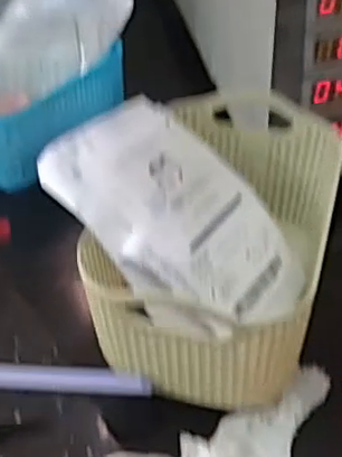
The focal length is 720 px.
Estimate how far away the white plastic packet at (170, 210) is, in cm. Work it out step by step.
Endpoints: (91, 119), (269, 319)
Physical span ≈ 14.5 cm
Apparent span = sqrt((269 - 91)^2 + (319 - 119)^2) = 268 px
Distance = focal length * physical span / apparent span = 720 * 14.5 / 268 = 39.0 cm
